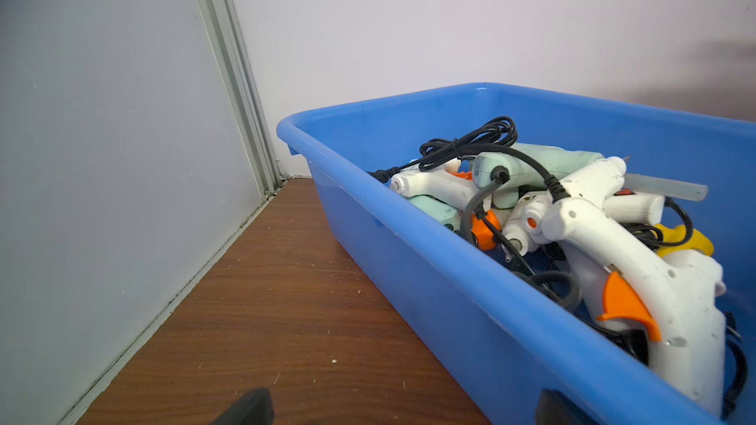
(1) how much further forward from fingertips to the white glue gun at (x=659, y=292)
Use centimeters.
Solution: I'd say 5.4 cm.
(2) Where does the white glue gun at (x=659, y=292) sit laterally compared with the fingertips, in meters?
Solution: 0.135 m to the right.
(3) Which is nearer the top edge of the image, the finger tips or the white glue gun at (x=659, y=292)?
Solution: The white glue gun at (x=659, y=292) is closer to the top edge than the finger tips.
